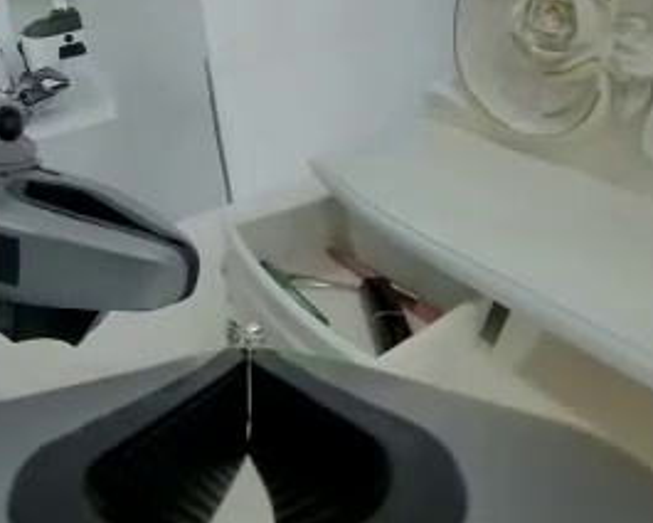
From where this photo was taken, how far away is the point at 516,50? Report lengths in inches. 8.4 in.
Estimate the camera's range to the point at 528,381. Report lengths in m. 0.230 m.
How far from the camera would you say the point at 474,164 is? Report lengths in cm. 25.3 cm.
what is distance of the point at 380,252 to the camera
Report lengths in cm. 27.8 cm.
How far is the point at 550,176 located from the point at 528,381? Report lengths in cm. 13.0 cm.
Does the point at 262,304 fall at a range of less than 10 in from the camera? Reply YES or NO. YES.
